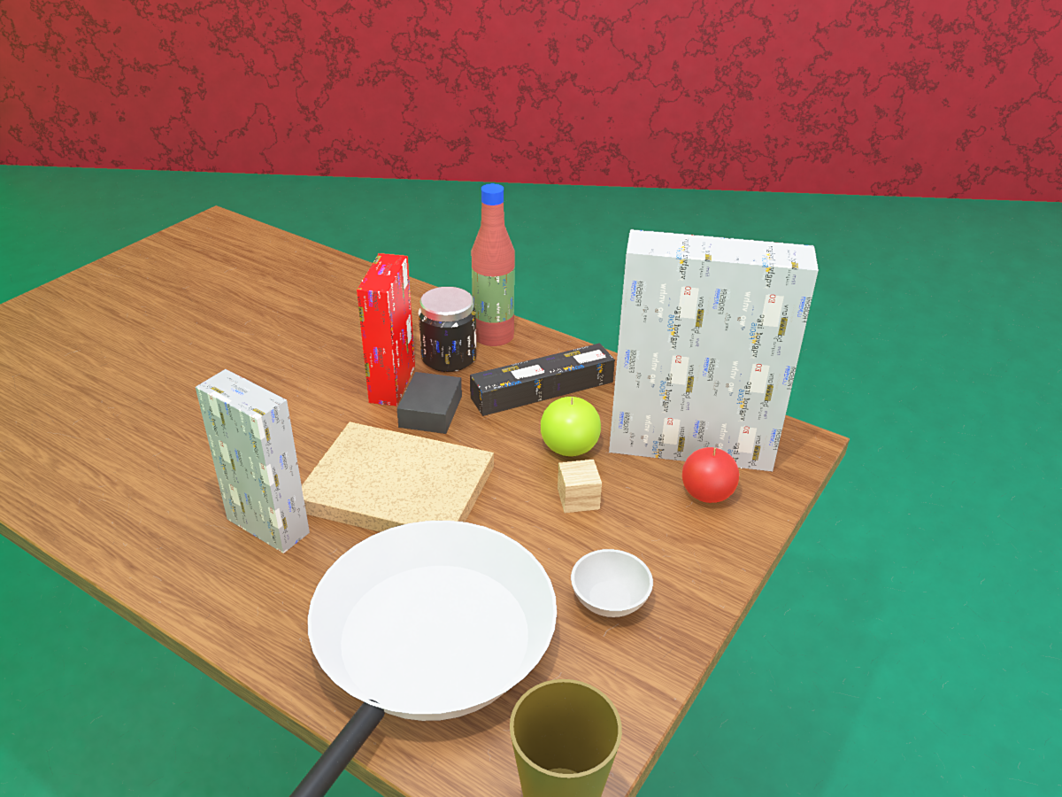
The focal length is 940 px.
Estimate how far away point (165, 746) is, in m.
1.751
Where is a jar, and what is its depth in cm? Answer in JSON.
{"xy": [447, 328], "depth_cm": 126.3}
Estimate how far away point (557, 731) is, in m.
0.805
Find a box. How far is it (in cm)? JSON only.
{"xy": [709, 345], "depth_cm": 106.3}
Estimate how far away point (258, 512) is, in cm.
101.7
